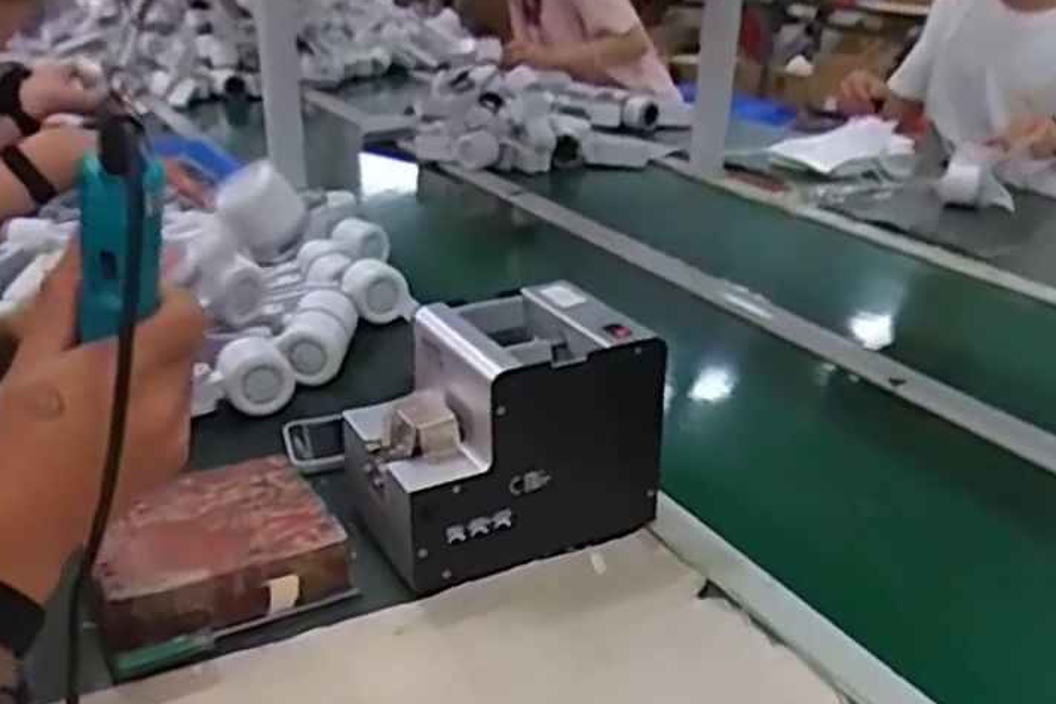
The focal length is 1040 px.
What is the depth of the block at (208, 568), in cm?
68.3
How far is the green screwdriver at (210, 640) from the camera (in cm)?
63.4
